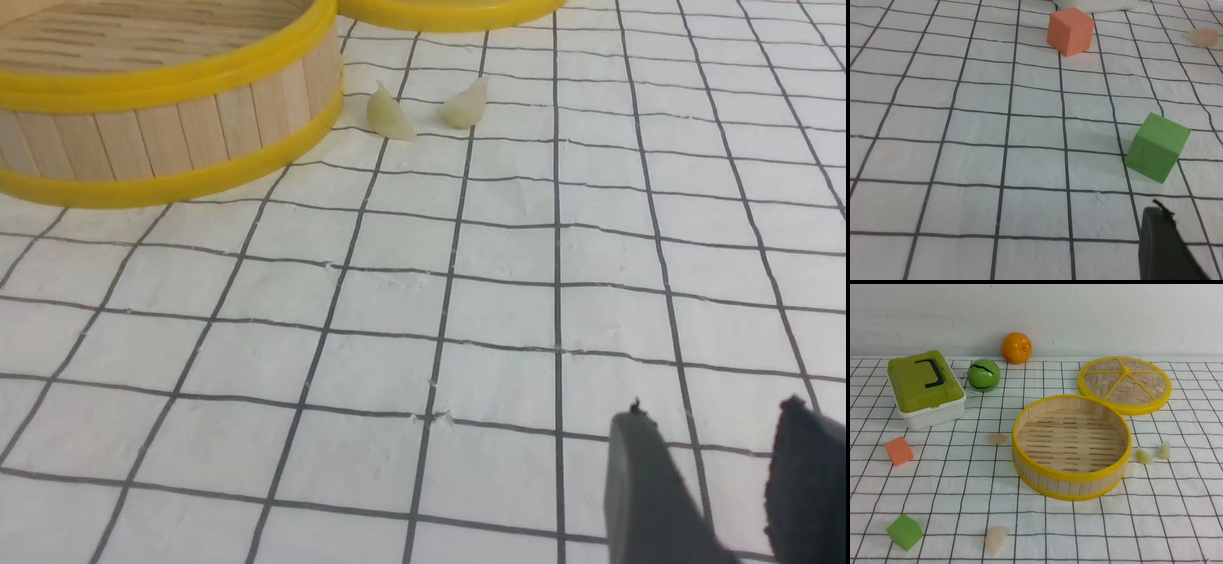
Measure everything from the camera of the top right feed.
In reality, the green cube seen at (x=1157, y=146) is 36 millimetres wide.
The distance between the lens and the green cube seen at (x=1157, y=146) is 265 millimetres.
